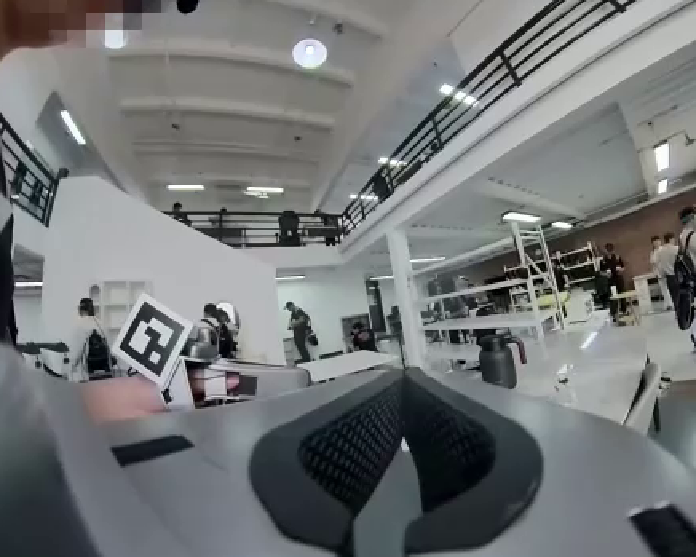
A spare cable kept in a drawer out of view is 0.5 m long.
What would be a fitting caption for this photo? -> A gripper's wide-angle view of a busy, white-walled workspace with a railed upper level.
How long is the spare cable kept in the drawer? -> 0.5 m
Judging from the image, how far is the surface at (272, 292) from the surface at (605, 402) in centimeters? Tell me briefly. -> About 407 centimeters, straight-line.
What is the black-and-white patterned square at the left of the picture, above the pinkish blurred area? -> A square fiducial marker
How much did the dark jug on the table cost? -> The photo can't tell us what the jug cost.
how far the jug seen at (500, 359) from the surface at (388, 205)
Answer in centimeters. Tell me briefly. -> ~317 centimeters
